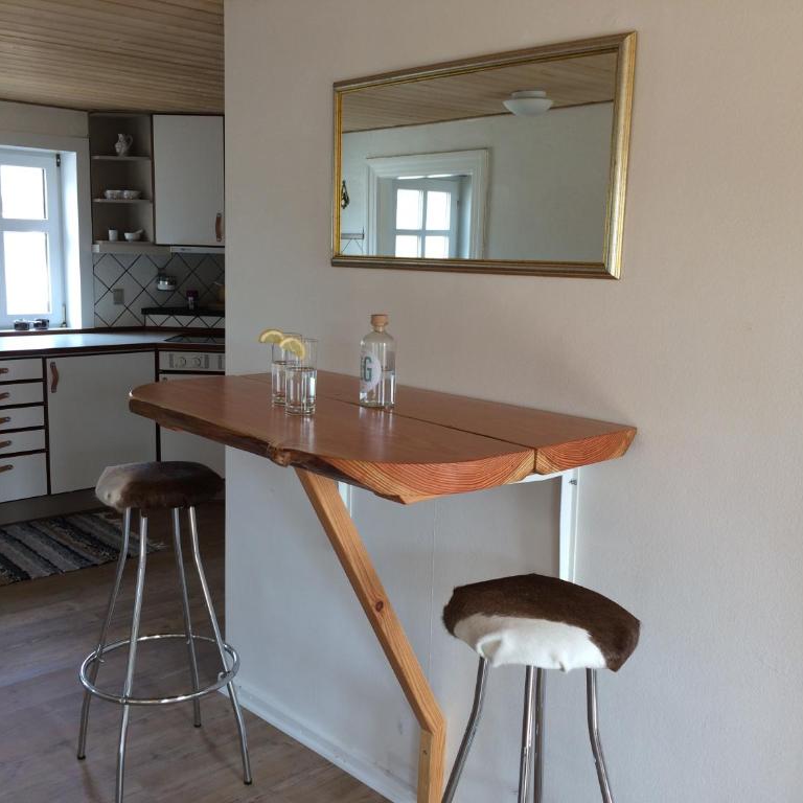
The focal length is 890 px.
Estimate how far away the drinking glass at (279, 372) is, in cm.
190.2
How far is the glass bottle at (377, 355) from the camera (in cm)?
184.2
